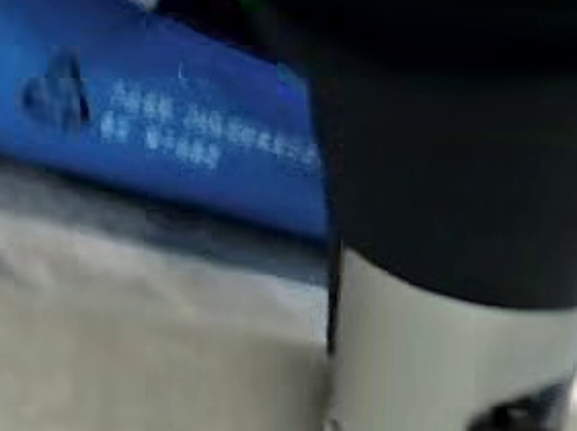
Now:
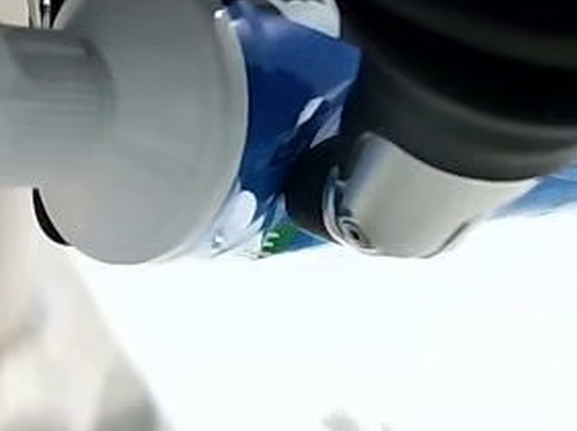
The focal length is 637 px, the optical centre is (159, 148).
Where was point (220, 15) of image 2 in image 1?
moved
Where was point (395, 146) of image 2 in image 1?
moved
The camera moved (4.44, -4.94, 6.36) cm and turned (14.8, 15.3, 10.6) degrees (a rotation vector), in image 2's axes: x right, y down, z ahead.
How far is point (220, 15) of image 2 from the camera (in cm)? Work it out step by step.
Same point in image 1: it moved, so can't triangulate
Estimated depth ~ 10.3 cm
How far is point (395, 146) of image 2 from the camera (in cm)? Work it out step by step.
Same point in image 1: it moved, so can't triangulate
Estimated depth ~ 8.7 cm
